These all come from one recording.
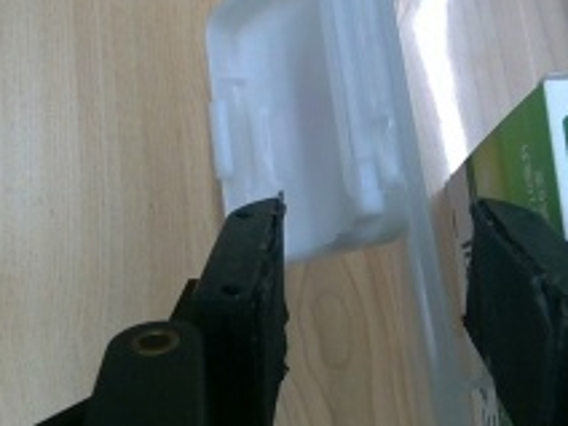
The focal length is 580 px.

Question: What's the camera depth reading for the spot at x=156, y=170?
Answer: Around 8.1 in

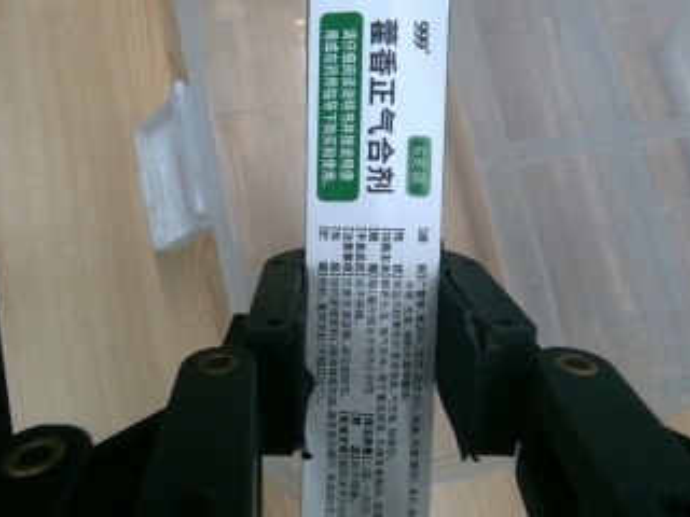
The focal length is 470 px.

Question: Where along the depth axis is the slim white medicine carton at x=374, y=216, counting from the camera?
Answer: Around 3.7 in

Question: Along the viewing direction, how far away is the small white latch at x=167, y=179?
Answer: Around 9.5 in

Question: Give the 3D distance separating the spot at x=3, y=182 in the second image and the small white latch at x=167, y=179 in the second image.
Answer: Around 5.0 in

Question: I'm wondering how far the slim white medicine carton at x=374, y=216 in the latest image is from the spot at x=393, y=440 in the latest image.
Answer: Around 1.8 in

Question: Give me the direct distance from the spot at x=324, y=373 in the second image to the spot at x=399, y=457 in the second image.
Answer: Around 0.9 in

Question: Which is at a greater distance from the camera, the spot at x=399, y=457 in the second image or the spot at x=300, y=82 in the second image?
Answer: The spot at x=300, y=82 in the second image

